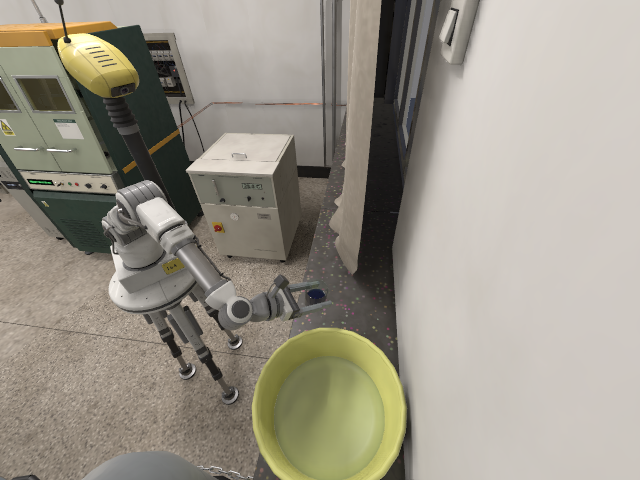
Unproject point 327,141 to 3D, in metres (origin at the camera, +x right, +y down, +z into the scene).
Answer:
(0.084, -1.102, 3.126)

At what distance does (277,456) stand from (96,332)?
2009 millimetres

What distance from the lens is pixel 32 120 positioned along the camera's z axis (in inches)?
67.10

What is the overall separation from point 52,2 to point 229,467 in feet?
13.57

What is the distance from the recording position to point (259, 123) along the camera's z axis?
10.187 feet

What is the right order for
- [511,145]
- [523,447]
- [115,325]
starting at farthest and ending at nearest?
[115,325] → [511,145] → [523,447]

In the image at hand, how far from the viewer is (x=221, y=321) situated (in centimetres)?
61.0

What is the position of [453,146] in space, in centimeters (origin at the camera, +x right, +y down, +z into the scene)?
(22.3, -15.6, 46.7)

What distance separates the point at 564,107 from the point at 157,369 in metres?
2.15

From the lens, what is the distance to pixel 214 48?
2.68 meters

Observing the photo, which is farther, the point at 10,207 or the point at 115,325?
the point at 10,207

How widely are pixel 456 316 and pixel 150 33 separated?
11.698ft

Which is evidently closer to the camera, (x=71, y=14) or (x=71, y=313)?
(x=71, y=313)

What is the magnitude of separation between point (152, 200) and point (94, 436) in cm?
164.9

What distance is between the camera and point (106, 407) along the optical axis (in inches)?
62.79

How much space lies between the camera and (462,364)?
0.36m

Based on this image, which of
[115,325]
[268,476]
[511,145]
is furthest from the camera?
[115,325]

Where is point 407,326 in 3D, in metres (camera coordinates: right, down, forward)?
(0.229, 0.226, 0.730)

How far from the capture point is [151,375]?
1.72m

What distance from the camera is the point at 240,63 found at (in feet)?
8.97

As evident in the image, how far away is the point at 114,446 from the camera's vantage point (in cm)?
145.5

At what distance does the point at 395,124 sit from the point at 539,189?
7.200 feet

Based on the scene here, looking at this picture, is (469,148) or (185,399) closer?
(469,148)
